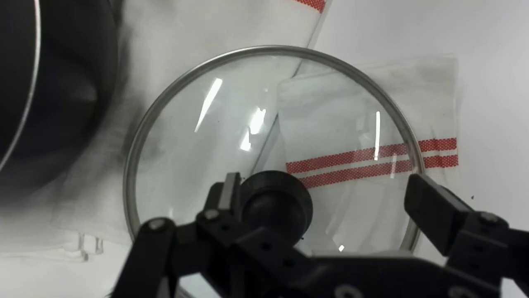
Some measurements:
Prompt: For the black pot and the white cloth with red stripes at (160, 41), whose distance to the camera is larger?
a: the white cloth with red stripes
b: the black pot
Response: a

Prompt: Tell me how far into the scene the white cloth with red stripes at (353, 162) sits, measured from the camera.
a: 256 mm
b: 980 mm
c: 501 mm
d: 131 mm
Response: a

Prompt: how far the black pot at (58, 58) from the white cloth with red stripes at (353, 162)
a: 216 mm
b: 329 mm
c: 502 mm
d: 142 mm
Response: a

